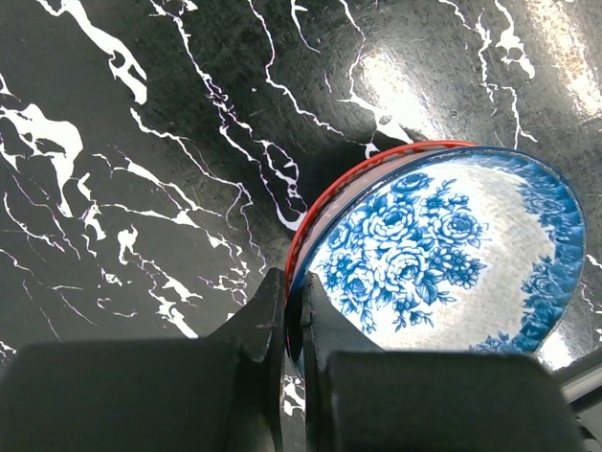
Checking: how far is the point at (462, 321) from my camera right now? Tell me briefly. I'd estimate 17.3 centimetres.
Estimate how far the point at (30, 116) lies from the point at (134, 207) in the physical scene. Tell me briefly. That's roughly 6.4 centimetres.
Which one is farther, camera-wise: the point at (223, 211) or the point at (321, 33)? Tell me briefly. I'd go with the point at (223, 211).
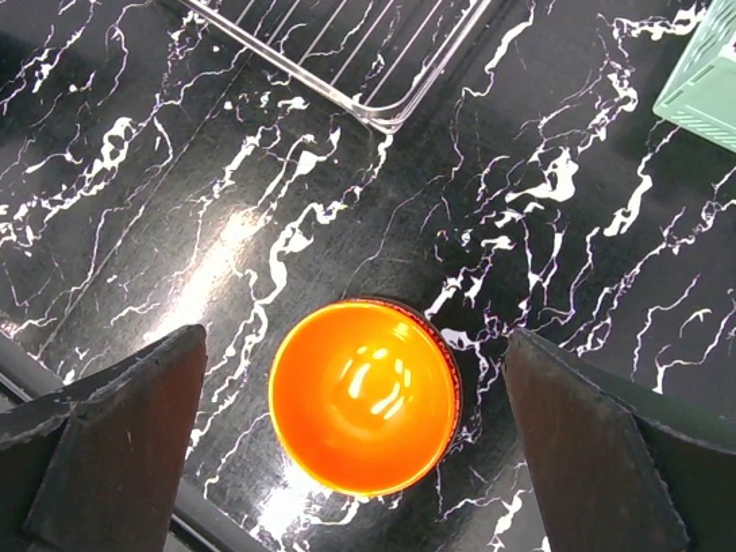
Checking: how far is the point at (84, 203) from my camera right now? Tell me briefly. I'd estimate 42.3 centimetres.
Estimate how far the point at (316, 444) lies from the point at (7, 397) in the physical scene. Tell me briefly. That's roughly 27.7 centimetres.
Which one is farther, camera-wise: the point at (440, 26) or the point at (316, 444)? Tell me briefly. I'd go with the point at (440, 26).
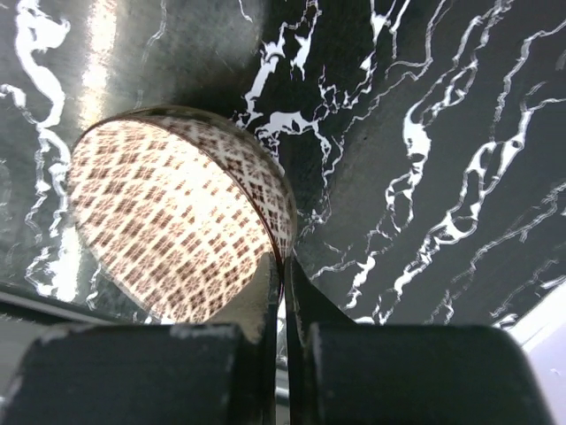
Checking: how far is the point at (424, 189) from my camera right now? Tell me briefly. I'd estimate 23.3 centimetres.
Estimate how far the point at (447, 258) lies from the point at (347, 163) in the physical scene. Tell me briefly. That's roughly 11.5 centimetres.
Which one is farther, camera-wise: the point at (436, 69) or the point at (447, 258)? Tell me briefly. I'd go with the point at (447, 258).
